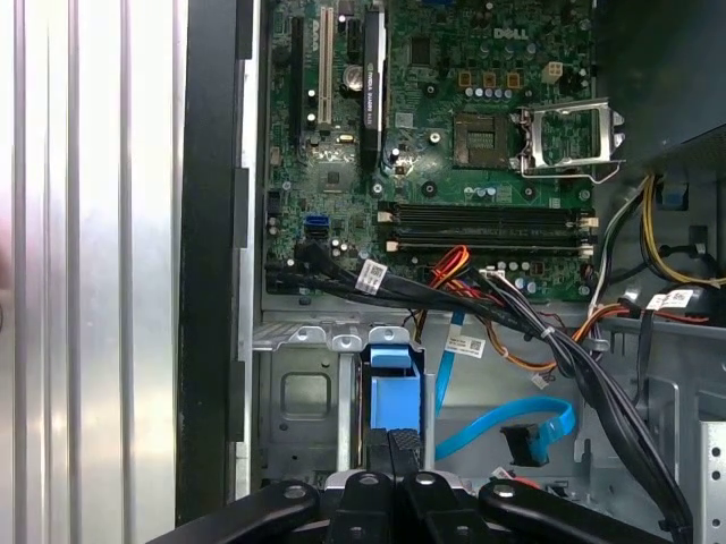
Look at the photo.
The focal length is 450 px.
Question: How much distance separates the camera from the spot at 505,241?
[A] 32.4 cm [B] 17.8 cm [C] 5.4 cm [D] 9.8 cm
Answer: A

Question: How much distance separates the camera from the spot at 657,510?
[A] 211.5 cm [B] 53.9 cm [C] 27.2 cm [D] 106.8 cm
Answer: C

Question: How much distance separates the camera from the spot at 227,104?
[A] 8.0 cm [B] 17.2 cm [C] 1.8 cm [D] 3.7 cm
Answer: B

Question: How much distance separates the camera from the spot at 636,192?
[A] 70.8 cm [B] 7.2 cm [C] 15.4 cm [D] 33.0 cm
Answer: D

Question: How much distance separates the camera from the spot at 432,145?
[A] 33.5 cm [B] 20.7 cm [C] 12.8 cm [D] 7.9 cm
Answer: A

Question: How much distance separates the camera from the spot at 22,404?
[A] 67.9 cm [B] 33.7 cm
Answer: B

